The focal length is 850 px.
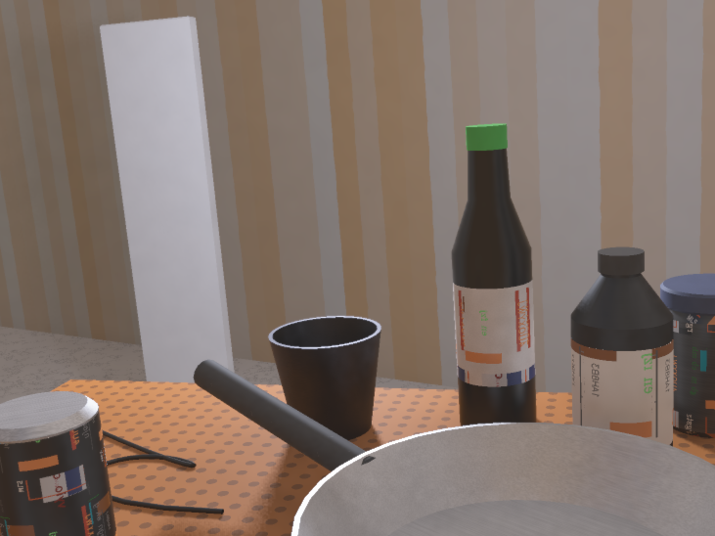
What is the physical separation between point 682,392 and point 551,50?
2291 millimetres

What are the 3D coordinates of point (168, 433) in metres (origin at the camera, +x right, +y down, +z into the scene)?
(-0.154, 0.136, 0.696)

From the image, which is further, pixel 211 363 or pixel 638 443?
pixel 211 363

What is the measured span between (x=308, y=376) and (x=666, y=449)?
0.848ft

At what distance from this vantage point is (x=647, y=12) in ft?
8.36

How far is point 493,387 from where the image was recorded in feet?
2.08

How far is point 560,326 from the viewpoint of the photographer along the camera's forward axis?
2.91m

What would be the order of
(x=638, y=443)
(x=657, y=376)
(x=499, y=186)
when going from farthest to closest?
(x=499, y=186) > (x=657, y=376) > (x=638, y=443)

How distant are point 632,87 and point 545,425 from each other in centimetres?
229.3

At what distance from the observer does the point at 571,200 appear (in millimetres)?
2794

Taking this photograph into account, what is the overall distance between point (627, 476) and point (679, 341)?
0.14 m

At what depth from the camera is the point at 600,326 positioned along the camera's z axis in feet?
1.80

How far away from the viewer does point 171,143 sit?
233.3 cm

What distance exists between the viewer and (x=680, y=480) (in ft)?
1.59

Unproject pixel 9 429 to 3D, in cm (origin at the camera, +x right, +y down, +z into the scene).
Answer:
(-14.7, 6.8, 36.0)

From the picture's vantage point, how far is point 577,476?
1.728ft

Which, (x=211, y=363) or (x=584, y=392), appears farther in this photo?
(x=211, y=363)
